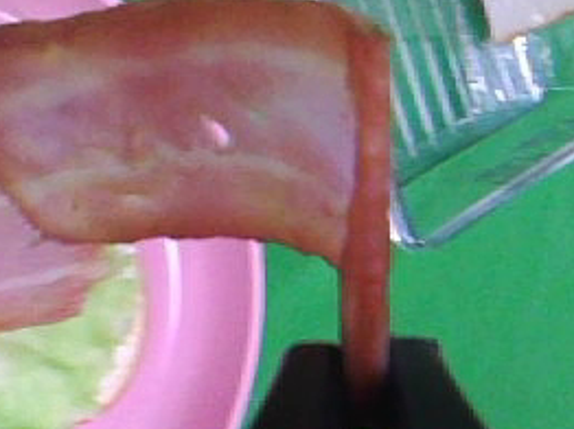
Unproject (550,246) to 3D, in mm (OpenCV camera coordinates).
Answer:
(112, 13, 453)

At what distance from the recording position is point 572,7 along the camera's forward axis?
1.282ft

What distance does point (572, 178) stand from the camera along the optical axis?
0.459 meters

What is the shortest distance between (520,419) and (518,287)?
0.054 metres

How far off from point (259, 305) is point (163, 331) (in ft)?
0.104

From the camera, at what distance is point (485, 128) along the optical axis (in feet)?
1.404

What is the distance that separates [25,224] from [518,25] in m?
0.212

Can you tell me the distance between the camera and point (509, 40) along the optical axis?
1.372 feet

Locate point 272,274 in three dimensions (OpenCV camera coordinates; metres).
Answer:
(-0.005, 0.021, 0.376)

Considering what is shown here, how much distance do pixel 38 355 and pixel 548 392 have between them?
0.237 meters

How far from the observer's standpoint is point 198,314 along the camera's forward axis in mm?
344

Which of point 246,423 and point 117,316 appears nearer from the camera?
point 117,316

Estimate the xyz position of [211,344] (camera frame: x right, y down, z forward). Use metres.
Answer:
(-0.023, 0.040, 0.342)

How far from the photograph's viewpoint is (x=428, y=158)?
0.413 meters

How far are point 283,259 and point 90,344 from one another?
0.089m

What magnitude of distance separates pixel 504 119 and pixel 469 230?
0.048 metres

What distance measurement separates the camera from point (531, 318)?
44.8 cm

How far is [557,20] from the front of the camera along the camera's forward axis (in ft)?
1.304

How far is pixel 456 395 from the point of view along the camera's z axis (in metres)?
0.103
